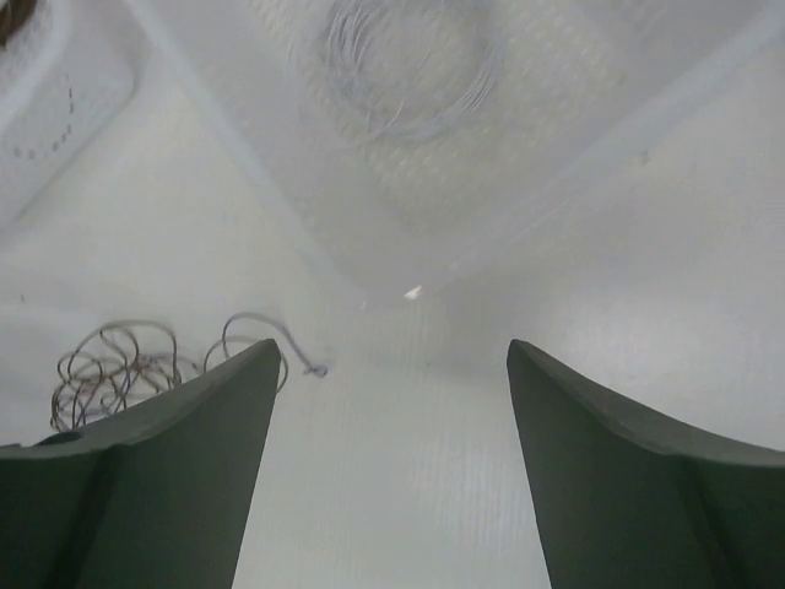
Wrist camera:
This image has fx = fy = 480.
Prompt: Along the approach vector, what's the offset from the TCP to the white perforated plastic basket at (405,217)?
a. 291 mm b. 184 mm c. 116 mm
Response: b

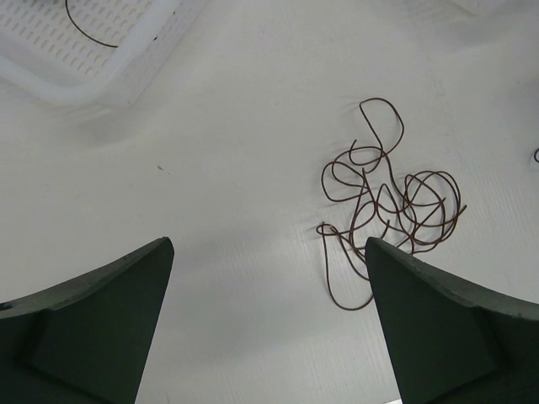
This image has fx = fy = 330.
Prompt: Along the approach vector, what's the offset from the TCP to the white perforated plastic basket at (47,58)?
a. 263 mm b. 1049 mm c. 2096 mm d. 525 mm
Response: a

